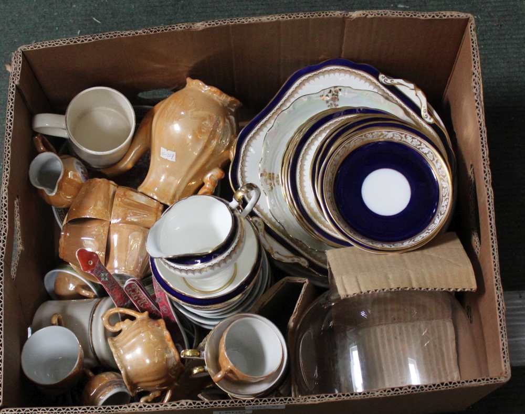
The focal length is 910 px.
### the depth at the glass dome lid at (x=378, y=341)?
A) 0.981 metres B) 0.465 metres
A

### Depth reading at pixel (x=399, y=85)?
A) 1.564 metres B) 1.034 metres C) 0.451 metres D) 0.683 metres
B

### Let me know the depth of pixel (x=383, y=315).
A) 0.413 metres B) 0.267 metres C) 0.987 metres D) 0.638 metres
C

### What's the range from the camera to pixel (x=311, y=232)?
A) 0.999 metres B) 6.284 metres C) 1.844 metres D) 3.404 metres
A

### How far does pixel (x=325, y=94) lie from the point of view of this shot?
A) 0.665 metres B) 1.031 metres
B

